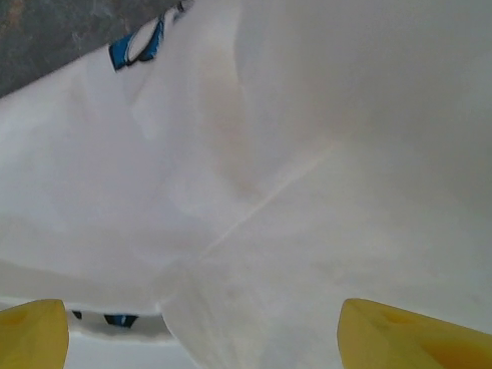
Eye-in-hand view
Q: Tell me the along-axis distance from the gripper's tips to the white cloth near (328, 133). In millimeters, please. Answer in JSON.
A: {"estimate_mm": 75}
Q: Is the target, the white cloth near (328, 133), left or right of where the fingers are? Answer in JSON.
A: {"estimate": "right"}
